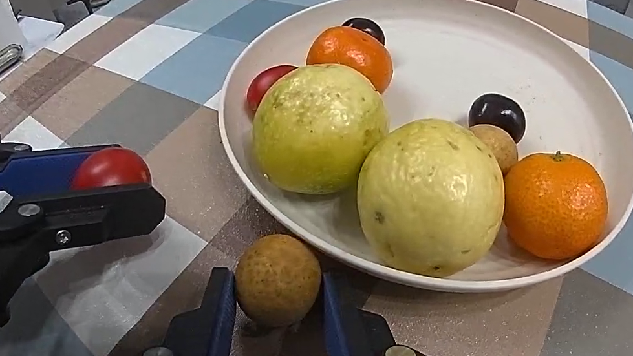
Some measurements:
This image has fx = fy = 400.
Would the small brown round fruit at (277, 274) make it through a 60 millimeters-wide passage?
Yes.
Where along the depth axis is the white plate at (456, 49), counting from the camera?
Approximately 207 millimeters.
Compute the depth of the small brown round fruit at (277, 274) in camera coordinates.
Approximately 112 millimeters.
